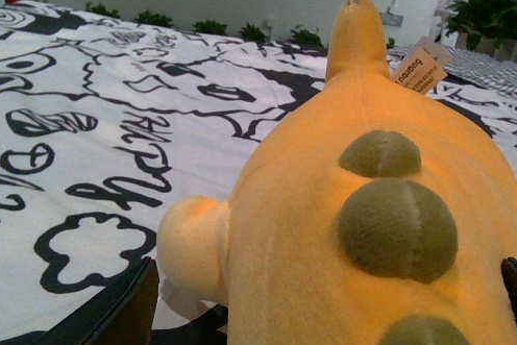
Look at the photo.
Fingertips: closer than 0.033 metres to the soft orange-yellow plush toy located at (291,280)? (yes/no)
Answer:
Yes.
